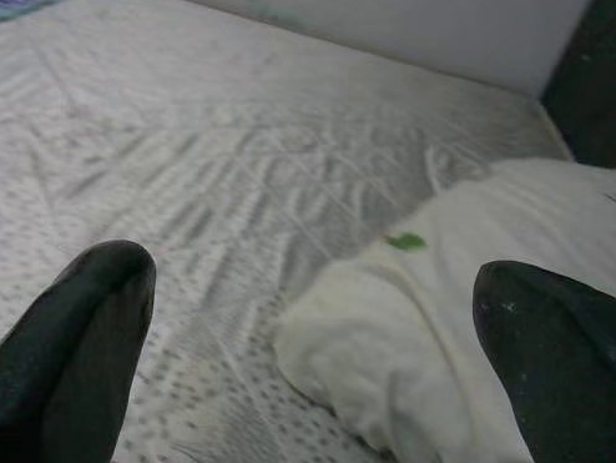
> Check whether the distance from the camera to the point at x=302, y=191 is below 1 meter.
yes
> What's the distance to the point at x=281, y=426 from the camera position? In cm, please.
approx. 43.0 centimeters
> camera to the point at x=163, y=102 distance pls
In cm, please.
approx. 87.3 centimeters
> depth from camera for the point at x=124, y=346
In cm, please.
approx. 8.4 centimeters
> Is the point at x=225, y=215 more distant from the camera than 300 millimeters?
yes
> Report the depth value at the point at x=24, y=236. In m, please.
approx. 0.534 meters
